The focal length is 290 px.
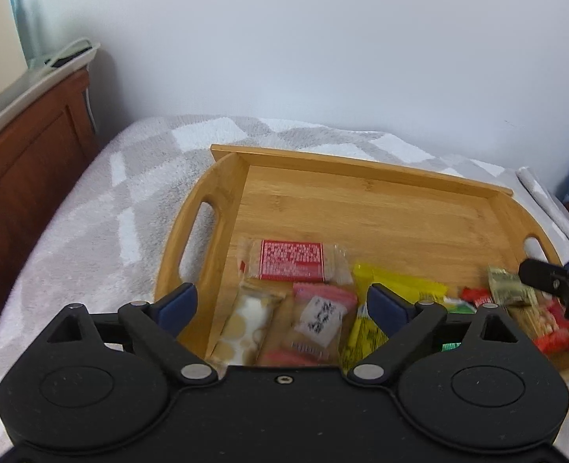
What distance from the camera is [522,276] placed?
15.4cm

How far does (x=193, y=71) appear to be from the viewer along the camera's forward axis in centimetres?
38.5

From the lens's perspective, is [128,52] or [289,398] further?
[128,52]

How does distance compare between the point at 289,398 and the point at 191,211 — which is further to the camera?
the point at 191,211

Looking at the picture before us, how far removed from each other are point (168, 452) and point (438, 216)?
0.31 meters

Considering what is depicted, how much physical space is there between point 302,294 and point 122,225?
18.5cm

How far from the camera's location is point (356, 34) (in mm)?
327

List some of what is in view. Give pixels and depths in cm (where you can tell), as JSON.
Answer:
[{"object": "yellow packet", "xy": [399, 286]}, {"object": "bamboo tray", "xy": [364, 211], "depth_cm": 27.3}, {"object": "blanket", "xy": [109, 219], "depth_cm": 26.2}, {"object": "red-label clear packet", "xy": [292, 261]}, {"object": "pink-topped packet", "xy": [318, 314], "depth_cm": 17.5}, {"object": "dark wooden cabinet", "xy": [23, 172]}]

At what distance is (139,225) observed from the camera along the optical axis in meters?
0.25

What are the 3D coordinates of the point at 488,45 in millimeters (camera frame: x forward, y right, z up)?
(293, 308, 272)

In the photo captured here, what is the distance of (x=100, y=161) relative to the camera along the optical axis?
0.34 m

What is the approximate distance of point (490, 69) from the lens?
32.1cm

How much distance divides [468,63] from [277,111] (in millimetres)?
317

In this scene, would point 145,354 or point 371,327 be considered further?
point 371,327

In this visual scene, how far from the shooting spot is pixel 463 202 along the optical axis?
0.30m

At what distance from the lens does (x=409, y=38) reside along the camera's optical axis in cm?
31.8

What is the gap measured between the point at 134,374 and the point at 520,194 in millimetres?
525

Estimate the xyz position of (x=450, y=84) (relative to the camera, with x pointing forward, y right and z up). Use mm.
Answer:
(359, 258, 222)
